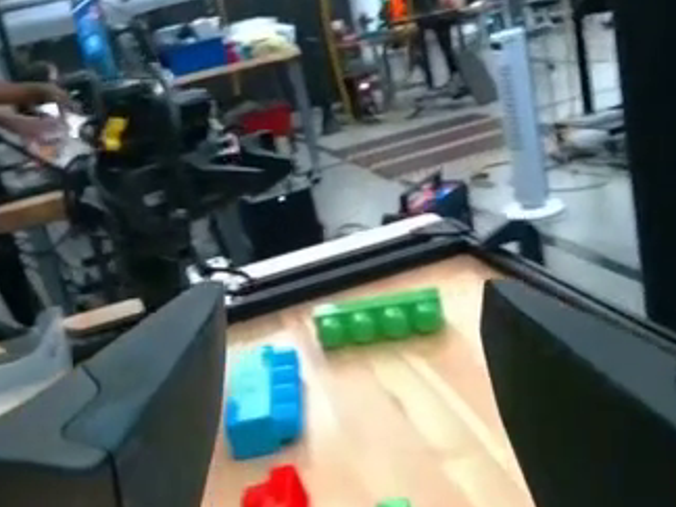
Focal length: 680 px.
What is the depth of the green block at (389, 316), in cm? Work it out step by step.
Physical size ≈ 11.9 cm
Endpoints: (317, 329), (441, 308)
Size in pixels = √((441 − 317)² + (329 − 308)²) = 126 px
Distance = focal length × physical size ÷ size in pixels = 680 × 11.9 ÷ 126 = 64.2 cm
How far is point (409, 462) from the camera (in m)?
0.46
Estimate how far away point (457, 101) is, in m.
4.94
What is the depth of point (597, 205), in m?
3.44
